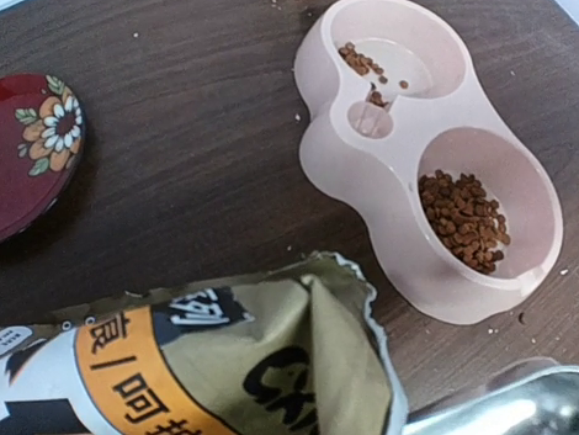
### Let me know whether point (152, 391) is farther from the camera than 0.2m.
no

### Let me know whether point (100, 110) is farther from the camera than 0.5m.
no

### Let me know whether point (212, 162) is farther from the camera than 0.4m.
no

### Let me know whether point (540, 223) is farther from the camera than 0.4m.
no

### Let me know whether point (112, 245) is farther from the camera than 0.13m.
yes

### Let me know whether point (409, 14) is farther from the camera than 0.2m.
yes

